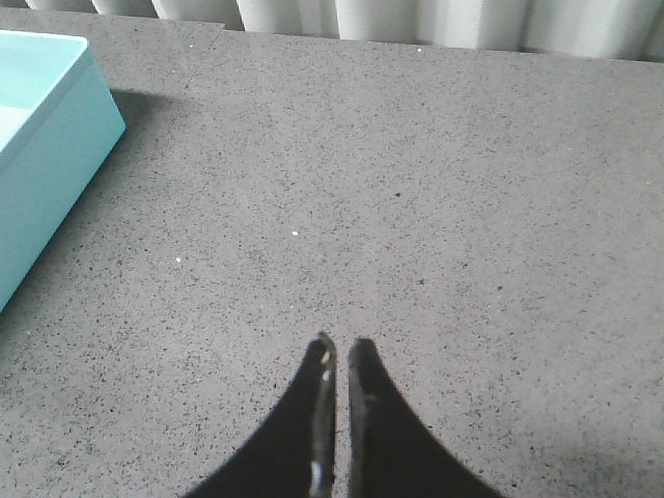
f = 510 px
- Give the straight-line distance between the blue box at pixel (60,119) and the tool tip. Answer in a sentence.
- Measured at the fingertips, my distance to the blue box at pixel (60,119) is 431 millimetres.
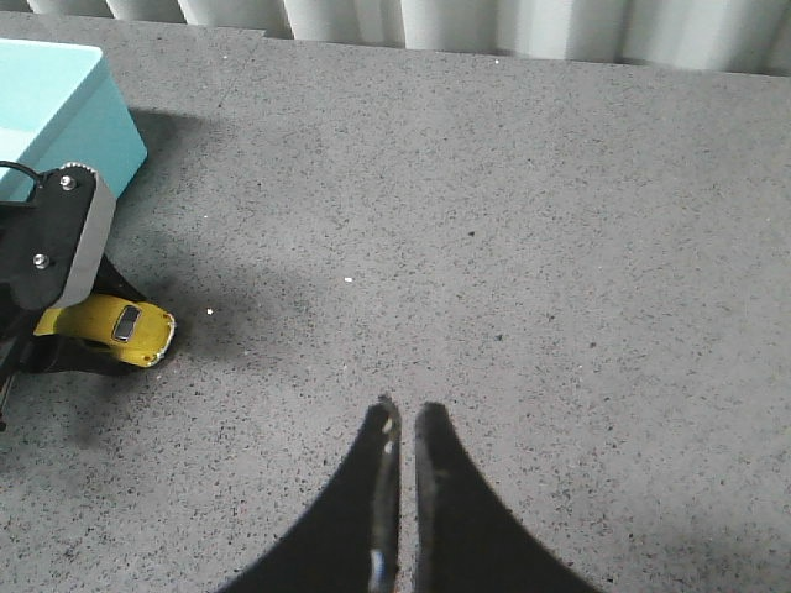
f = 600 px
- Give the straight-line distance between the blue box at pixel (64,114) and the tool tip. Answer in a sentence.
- Measured at the fingertips, my distance to the blue box at pixel (64,114) is 428 millimetres.
